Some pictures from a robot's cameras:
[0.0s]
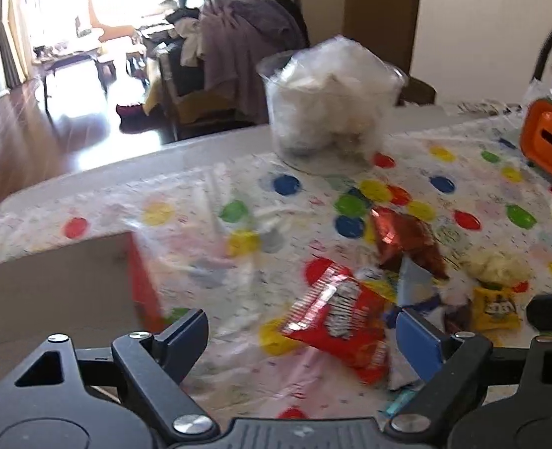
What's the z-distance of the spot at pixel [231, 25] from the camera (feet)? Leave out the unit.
5.7
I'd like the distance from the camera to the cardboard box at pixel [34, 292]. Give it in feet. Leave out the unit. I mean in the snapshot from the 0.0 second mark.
1.0
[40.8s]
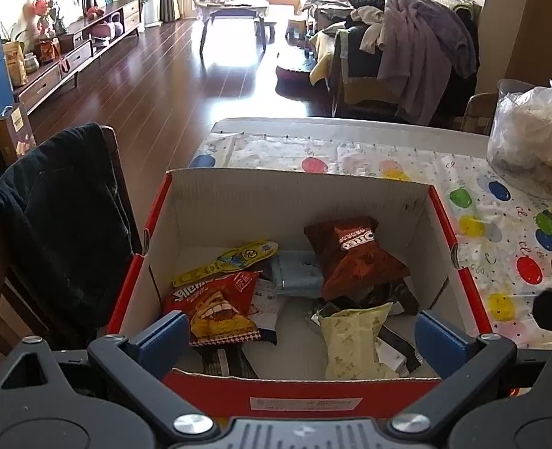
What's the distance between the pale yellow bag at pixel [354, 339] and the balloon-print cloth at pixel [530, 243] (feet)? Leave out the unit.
1.2
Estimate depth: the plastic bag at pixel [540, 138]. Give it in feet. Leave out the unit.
1.6
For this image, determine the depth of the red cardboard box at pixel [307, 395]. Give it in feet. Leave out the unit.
0.8
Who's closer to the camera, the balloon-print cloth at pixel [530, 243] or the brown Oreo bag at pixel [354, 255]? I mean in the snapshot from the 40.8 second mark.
brown Oreo bag
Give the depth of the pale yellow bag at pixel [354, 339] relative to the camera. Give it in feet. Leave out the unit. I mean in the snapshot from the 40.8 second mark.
0.9
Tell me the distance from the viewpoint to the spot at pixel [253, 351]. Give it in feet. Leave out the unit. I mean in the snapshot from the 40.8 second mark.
1.1
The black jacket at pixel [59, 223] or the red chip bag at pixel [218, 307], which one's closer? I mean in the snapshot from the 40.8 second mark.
red chip bag
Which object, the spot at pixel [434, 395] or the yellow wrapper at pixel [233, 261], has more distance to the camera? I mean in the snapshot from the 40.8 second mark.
yellow wrapper at pixel [233, 261]
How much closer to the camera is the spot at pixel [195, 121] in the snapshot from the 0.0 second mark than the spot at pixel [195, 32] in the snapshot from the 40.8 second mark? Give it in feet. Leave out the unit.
5.9
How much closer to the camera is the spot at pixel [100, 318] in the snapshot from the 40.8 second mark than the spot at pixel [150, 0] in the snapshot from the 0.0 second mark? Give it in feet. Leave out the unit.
10.3
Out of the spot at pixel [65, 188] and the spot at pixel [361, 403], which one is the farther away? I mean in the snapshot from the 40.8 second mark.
spot at pixel [65, 188]
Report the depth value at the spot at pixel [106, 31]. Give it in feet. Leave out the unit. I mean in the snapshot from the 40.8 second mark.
9.6
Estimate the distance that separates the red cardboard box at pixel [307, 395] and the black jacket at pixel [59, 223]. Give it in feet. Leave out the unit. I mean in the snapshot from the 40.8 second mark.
1.6
